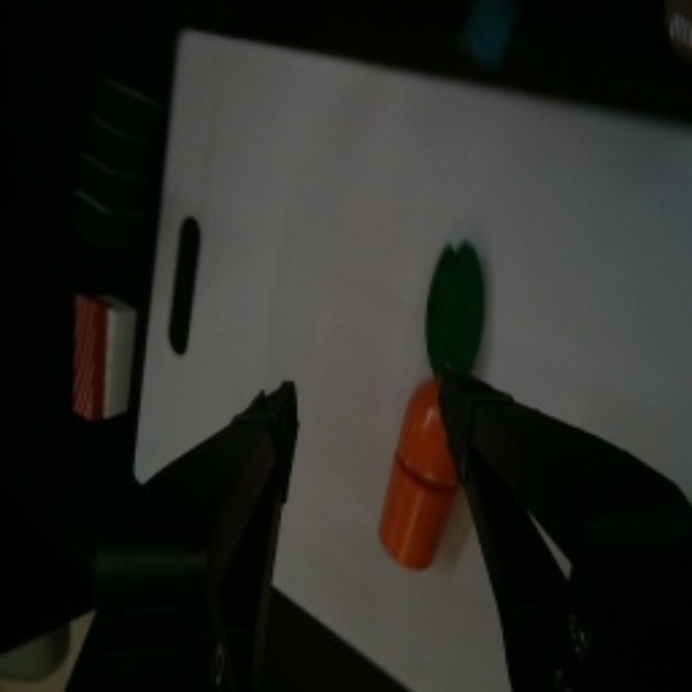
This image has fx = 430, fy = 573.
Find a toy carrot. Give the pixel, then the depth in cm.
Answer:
column 414, row 487, 23.8cm
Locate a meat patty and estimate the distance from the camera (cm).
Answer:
no meat patty in this image
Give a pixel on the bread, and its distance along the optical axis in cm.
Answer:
no bread visible
